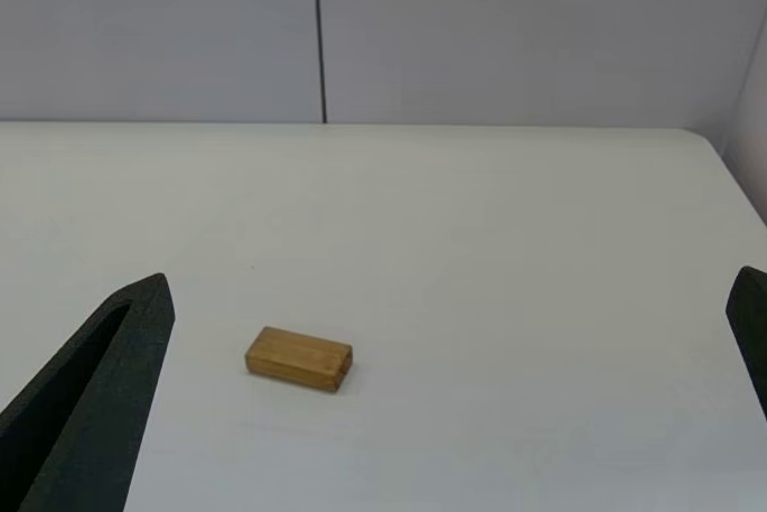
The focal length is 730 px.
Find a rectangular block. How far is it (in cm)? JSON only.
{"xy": [297, 357], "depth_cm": 40.6}
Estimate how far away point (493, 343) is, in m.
0.43
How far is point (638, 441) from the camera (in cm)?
37.2
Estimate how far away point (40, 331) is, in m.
0.45
